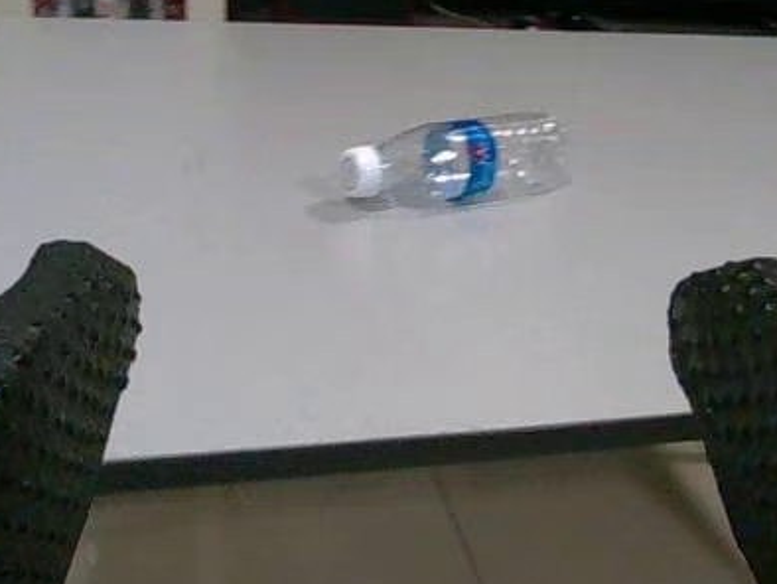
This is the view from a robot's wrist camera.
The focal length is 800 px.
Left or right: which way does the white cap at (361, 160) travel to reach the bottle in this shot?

right

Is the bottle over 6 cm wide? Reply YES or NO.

NO.

